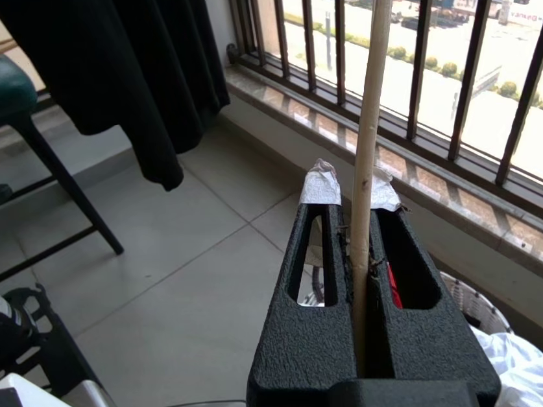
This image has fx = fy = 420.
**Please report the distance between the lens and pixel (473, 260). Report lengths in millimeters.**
943 millimeters.

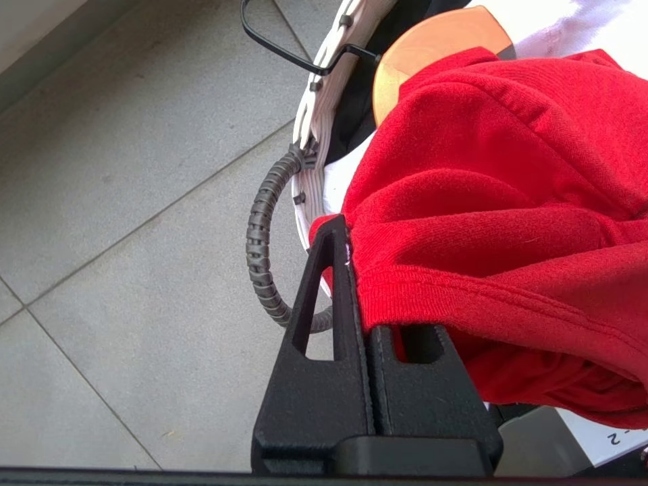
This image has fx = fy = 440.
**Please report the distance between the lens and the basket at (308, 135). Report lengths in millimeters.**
290 millimeters.

